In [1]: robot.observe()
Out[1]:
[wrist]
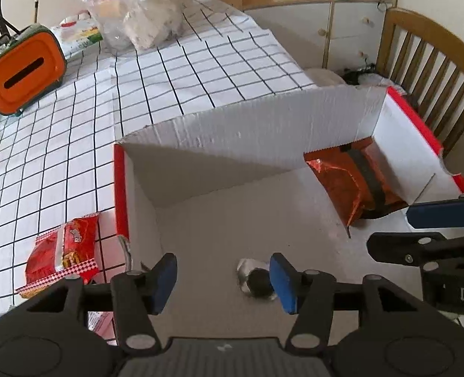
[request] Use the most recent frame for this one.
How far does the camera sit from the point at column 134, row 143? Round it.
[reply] Estimated at 0.23 m.
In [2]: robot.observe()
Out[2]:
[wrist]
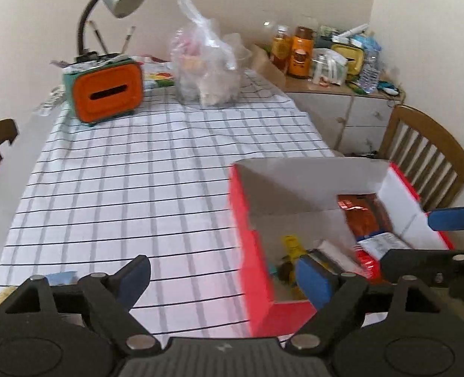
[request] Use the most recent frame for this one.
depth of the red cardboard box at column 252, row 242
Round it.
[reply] Around 0.29 m.
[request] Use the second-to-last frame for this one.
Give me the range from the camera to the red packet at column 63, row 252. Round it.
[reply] Around 0.24 m.
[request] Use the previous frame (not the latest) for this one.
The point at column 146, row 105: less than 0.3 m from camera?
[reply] nope
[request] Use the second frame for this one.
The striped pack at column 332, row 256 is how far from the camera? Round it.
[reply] That's 0.37 m.
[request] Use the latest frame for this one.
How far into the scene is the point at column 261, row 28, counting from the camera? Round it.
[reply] Somewhere near 0.99 m.
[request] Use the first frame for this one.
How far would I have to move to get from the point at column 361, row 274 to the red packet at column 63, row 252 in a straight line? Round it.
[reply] My estimate is 0.30 m.
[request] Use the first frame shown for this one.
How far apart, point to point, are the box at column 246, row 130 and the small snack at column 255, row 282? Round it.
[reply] Estimated: 0.14 m.
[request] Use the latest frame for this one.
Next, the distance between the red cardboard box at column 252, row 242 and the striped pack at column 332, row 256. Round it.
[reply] approx 0.15 m
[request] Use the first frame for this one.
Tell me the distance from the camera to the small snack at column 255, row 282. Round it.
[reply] 0.25 m or so.
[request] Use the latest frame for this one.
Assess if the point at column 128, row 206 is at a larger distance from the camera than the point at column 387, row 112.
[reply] nope
